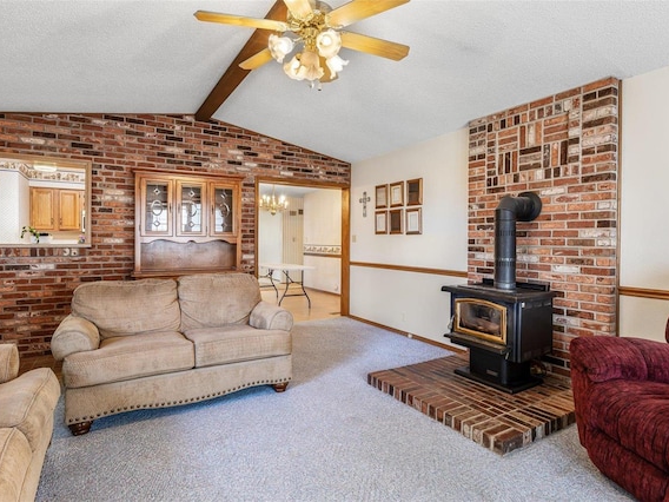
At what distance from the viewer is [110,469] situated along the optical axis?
6.55 feet

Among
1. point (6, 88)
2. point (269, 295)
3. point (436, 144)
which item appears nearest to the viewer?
point (6, 88)

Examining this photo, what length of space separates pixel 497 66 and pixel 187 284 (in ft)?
9.85

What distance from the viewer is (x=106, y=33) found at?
253 cm

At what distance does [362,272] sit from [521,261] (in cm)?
251

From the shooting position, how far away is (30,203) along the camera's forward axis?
6.03 metres

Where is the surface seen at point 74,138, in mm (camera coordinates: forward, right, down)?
(4066, -2745, -1188)

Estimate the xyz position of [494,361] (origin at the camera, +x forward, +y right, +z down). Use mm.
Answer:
(3035, 1218, 842)

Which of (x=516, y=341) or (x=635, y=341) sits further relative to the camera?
(x=516, y=341)

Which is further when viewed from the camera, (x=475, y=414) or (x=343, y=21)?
(x=475, y=414)

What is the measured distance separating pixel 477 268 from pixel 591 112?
156cm

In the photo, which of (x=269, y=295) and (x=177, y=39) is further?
(x=269, y=295)

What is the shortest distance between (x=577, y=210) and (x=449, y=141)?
5.18ft

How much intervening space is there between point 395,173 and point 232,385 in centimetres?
325

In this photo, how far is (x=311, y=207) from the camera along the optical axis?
357 inches

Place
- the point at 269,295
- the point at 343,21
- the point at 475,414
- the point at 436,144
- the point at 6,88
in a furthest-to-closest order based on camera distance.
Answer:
the point at 269,295
the point at 436,144
the point at 6,88
the point at 475,414
the point at 343,21

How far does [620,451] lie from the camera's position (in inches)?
72.9

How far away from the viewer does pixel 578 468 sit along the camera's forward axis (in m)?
2.09

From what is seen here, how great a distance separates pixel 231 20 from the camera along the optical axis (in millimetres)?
1985

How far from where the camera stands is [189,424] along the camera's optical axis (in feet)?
8.22

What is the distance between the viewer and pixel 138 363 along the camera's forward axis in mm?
2520

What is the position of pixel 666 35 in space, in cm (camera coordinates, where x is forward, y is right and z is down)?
(237, 195, -127)

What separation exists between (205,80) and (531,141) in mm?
2931
